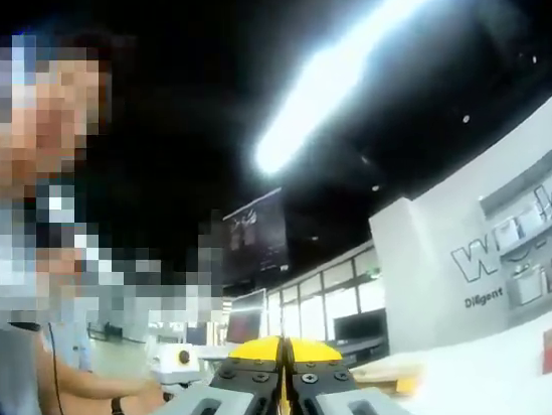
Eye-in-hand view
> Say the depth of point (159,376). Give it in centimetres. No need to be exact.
It's 19 cm away.
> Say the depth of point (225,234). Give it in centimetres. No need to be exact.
It's 100 cm away.
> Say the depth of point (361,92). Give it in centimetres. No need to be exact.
It's 177 cm away.
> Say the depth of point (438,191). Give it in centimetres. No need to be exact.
It's 227 cm away.
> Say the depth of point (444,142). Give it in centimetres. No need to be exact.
It's 191 cm away.
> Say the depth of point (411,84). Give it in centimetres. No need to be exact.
It's 154 cm away.
